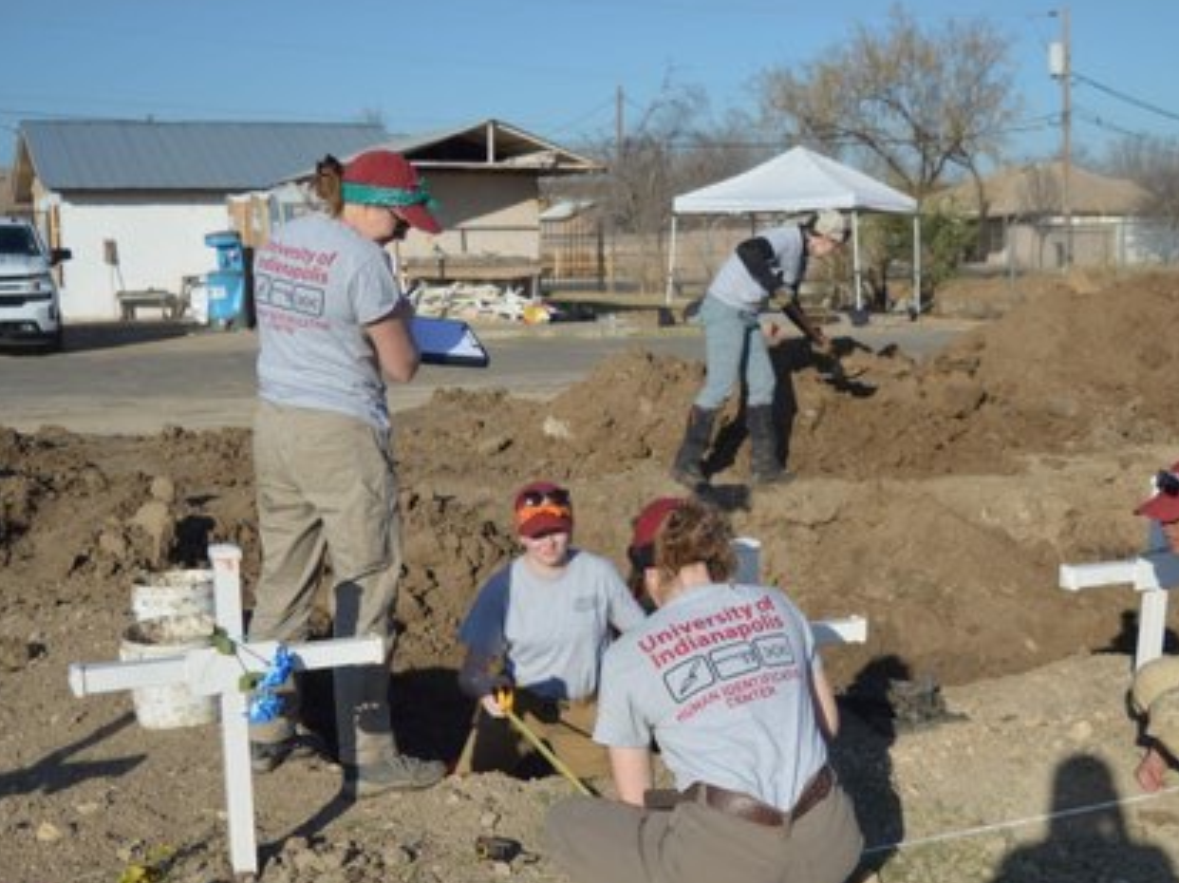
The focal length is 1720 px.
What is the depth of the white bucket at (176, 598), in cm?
609.0
